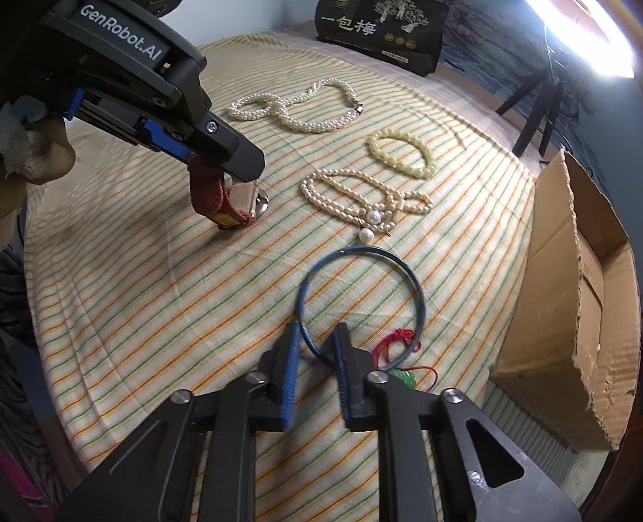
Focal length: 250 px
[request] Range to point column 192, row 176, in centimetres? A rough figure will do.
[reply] 10
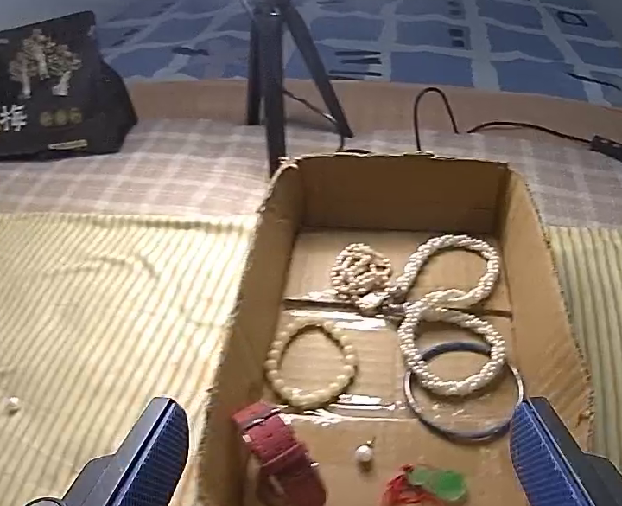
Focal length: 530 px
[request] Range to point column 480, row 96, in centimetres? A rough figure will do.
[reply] 57
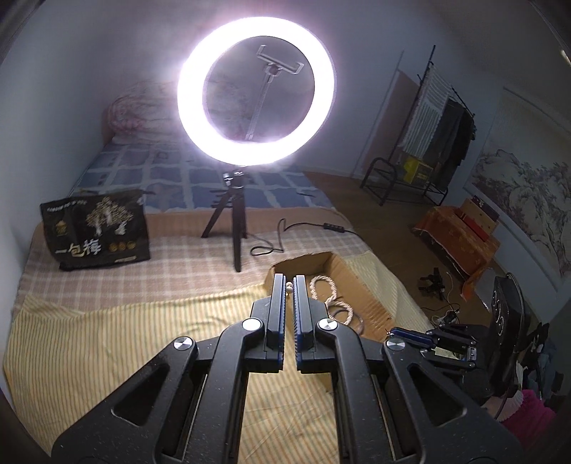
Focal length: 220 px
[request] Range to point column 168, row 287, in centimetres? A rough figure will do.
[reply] 36
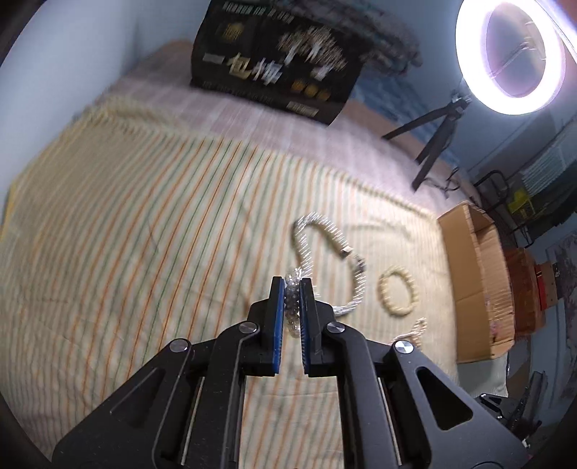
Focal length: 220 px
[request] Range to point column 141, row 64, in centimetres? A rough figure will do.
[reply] 24
